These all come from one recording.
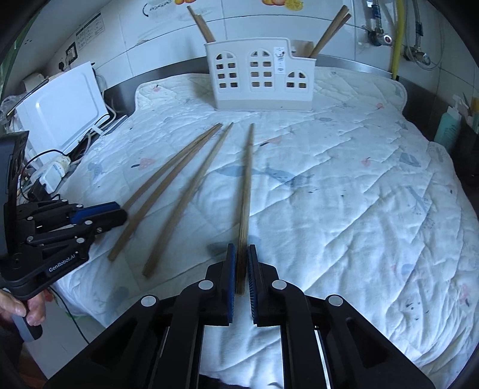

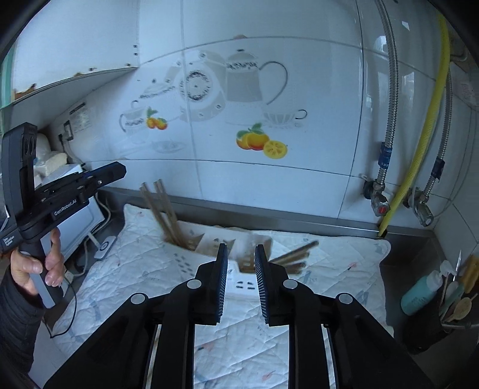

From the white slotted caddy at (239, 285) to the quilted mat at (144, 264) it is 279mm.
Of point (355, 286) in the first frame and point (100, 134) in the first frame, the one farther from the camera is point (100, 134) in the first frame.
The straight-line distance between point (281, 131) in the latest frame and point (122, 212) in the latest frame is 618mm.
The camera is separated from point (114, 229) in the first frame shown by 159mm.
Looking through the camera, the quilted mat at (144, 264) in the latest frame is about 430mm away.
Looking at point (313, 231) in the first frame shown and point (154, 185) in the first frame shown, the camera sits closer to point (313, 231) in the first frame shown.
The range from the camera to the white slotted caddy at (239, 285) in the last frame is 318mm.
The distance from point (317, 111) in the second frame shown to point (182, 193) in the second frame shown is 376mm.
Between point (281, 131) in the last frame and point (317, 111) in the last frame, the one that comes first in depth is point (317, 111) in the last frame.
